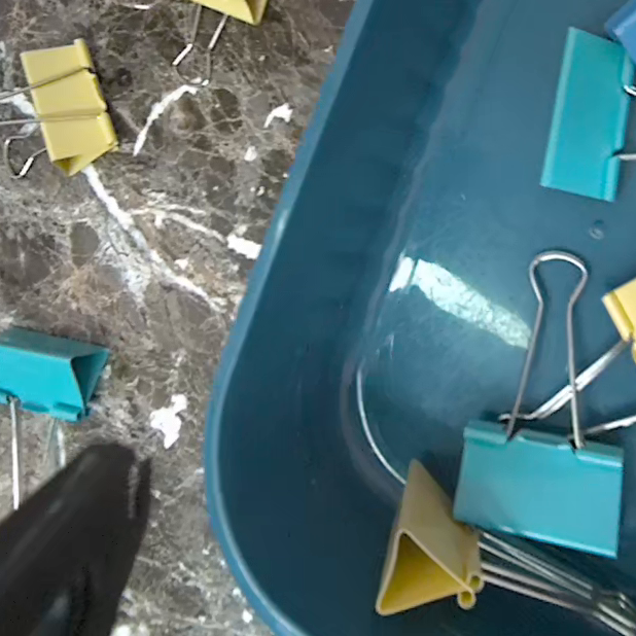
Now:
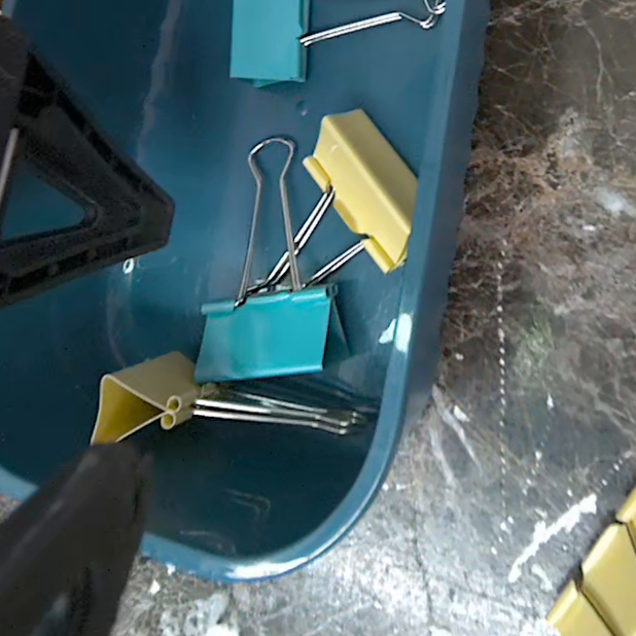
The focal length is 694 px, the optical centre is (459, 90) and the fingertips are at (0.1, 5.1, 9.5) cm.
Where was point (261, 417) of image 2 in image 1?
[538, 593]
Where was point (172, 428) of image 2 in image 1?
[467, 607]
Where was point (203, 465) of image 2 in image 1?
out of view
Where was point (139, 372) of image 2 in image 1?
[422, 517]
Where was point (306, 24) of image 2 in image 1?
[624, 137]
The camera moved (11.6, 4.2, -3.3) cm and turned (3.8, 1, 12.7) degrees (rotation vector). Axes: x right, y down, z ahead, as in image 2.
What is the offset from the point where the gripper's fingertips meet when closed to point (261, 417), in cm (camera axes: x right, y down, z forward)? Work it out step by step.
Same point in image 1: (538, 593)
Lens distortion: small
With the camera's turn undone = (538, 593) rotated by (-3.8, -1, -12.7) degrees = (649, 634)
Shift in x = 649 − 261 = 388 px
Pixels from centre = 649 − 459 = 190 px
Depth = (focal length × move right − pixels from centre × move ahead) ÷ shift = (694 × 11.6 − 190 × (-3.3)) ÷ 388 = (8050.4 − (-627)) ÷ 388 = 8677.4 ÷ 388 = 22.4 cm
Right of the camera ≈ -6.4 cm
Down from the camera ≈ 9.9 cm
From the fingertips = (right, down, depth) − fingertips = (-6.4, 9.9, 22.4) − (0.1, 5.1, 9.5) = (-6.5, 4.8, 12.9) cm
Between the fingers? no
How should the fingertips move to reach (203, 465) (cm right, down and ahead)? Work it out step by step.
Same point in image 1: out of view, so can't triangulate
Estimated depth ≈ 21.5 cm
Right of the camera ≈ -7.9 cm
Down from the camera ≈ 10.9 cm
From the fingertips = (right, down, depth) − fingertips = (-7.9, 10.9, 21.5) − (0.1, 5.1, 9.5) = (-8.0, 5.8, 12.0) cm
Between the fingers? no
